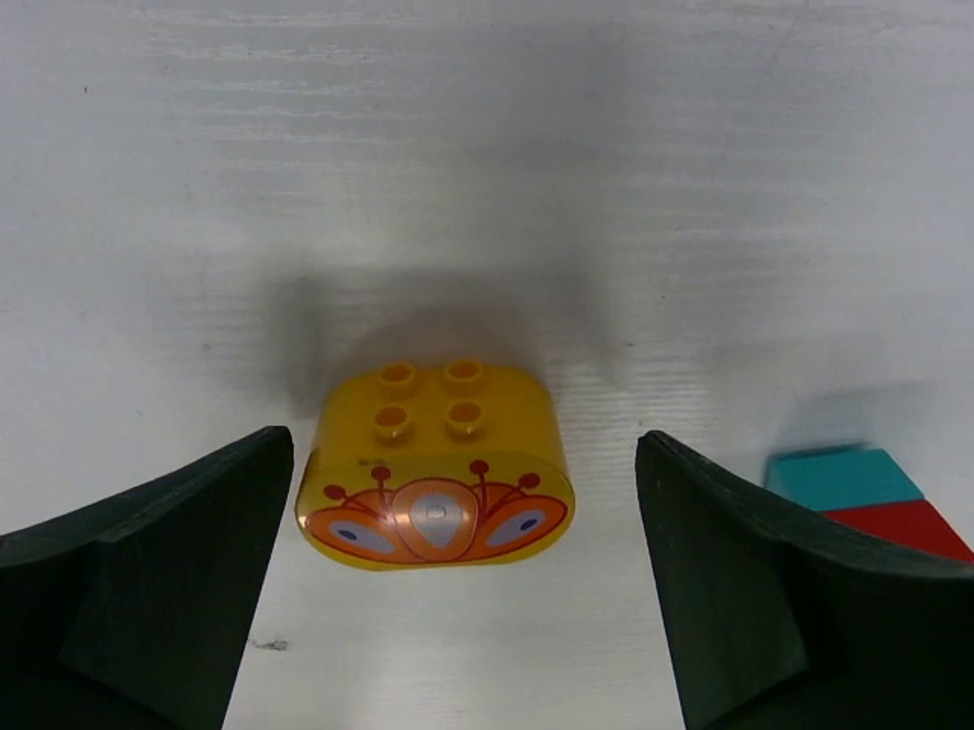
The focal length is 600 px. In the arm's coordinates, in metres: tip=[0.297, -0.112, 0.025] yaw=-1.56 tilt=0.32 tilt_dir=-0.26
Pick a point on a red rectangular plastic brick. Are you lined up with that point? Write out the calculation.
Red rectangular plastic brick: pixel (915, 525)
Where the gripper would land: (458, 441)
Error right in the picture ~ 0.110 m
Error up in the picture ~ -0.014 m
Picture right, in the arm's axes = (cos(yaw), sin(yaw)) = (cos(-1.56), sin(-1.56)) = (0.011, -1.000)
Picture up, in the arm's axes = (-sin(yaw), cos(yaw)) = (1.000, 0.011)
Move = error right * picture right + error up * picture up = 0.110 * (0.011, -1.000) + (-0.014) * (1.000, 0.011) = (-0.013, -0.110) m
Target = tip + move = (0.297, -0.112) + (-0.013, -0.110) = (0.284, -0.222) m
Length of the move = sqrt((-0.013)**2 + (-0.110)**2) = 0.111 m
Lined up (within 0.02 m)? 0.111 >= 0.02, so no
